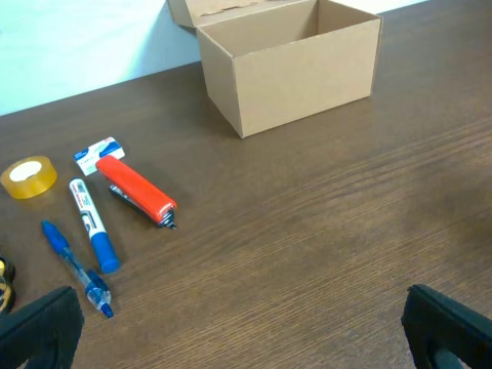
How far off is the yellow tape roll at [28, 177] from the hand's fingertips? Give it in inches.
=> roughly 14.4 inches
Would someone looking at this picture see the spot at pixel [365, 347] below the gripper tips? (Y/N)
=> Y
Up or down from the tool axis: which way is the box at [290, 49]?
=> up
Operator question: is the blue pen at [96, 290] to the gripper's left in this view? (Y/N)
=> Y
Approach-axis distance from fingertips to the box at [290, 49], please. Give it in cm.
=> roughly 32.1 centimetres
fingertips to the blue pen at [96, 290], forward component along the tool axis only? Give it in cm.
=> roughly 12.7 centimetres
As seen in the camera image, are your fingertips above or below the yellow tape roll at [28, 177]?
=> below
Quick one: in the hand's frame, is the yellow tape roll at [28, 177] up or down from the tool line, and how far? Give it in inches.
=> down by 3.2 inches
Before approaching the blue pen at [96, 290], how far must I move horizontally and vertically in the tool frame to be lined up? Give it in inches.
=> left by 4.6 inches, down by 4.6 inches
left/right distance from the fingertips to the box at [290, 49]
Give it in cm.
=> right by 4.8 centimetres
